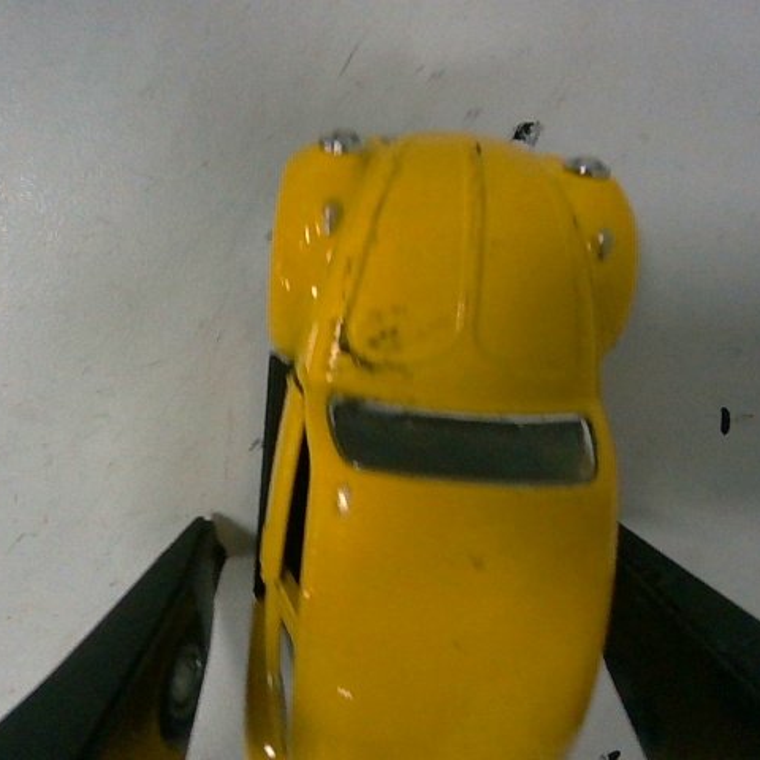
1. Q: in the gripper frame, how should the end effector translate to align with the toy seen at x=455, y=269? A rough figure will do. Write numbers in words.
One centimetre to the right, five centimetres up.
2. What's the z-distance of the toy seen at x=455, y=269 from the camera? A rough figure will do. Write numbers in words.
Seven centimetres.
